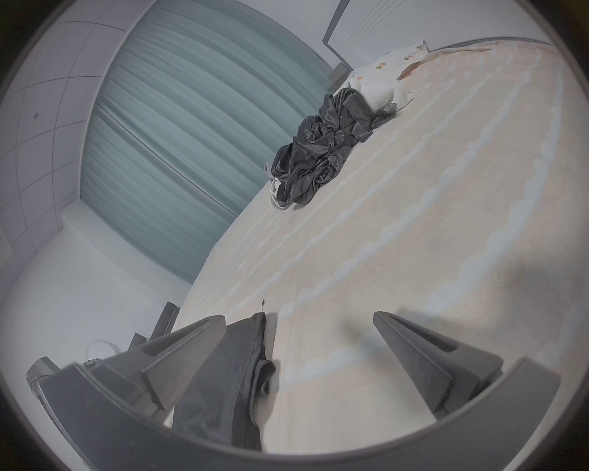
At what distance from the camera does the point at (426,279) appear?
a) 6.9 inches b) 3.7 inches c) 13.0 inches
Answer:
b
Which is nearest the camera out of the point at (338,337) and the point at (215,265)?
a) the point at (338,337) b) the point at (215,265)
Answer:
a
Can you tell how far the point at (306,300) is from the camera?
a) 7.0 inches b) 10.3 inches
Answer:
a
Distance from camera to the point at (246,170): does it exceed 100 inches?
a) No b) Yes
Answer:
a
